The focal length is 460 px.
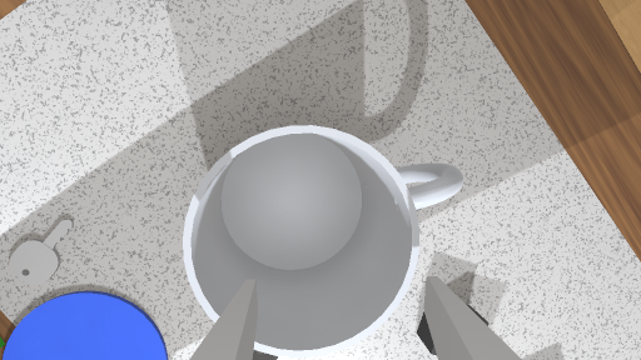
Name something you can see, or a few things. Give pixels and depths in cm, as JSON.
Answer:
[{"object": "coaster", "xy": [85, 346], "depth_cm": 27.5}, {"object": "mug", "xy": [309, 235], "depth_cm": 28.1}]

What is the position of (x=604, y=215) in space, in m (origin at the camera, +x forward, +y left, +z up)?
(0.304, -0.188, -0.023)

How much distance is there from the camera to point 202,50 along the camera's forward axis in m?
0.27

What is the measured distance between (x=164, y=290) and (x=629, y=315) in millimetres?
307

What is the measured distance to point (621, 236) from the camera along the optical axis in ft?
1.01

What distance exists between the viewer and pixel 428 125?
28.5 centimetres

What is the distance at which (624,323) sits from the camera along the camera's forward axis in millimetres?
315

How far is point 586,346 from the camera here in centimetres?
31.4

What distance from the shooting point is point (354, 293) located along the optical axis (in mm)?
218

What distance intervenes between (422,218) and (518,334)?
0.342 ft

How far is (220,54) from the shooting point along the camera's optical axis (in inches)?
10.52

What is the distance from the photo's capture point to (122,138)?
267 mm

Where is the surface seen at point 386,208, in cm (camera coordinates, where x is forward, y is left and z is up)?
(22.0, -3.1, -1.3)

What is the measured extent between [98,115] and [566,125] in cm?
28.8
